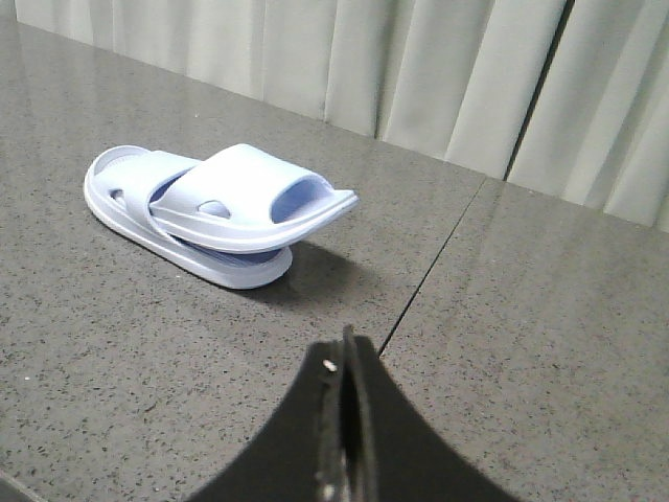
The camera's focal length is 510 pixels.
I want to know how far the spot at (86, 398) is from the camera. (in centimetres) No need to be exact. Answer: Its depth is about 31 centimetres.
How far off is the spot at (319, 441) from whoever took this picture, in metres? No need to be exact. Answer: Depth: 0.07 metres.
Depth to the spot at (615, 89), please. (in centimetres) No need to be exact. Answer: It's roughly 62 centimetres from the lens.
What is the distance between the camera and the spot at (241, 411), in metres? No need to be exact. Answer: It's about 0.32 metres away.
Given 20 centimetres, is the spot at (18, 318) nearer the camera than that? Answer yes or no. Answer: No
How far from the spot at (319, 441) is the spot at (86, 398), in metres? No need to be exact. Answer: 0.29 metres
